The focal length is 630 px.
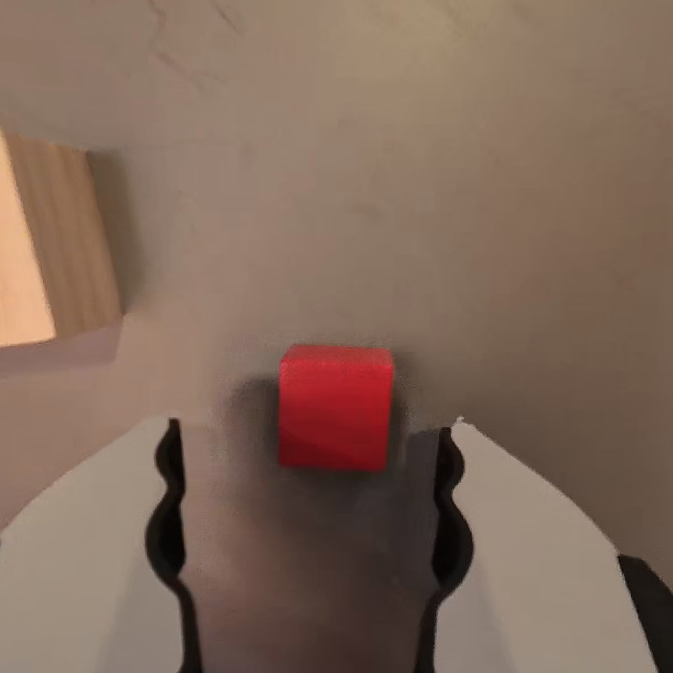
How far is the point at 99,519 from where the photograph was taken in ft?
0.296

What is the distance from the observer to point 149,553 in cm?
8.4

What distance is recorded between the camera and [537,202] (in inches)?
6.22

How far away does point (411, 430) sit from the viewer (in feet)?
0.546

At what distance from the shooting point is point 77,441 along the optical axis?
170mm

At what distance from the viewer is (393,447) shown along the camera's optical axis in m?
0.167

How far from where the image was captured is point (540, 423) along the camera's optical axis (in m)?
0.165

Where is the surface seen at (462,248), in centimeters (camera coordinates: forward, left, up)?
(16.0, -3.0, 1.8)

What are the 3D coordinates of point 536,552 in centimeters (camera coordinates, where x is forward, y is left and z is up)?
(8.7, -2.9, -3.2)

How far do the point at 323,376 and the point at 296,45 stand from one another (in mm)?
73

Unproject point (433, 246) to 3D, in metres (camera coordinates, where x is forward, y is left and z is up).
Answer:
(0.160, -0.023, 0.019)

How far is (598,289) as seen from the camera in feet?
0.526

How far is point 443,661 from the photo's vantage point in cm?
6.8

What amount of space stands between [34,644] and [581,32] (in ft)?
0.514
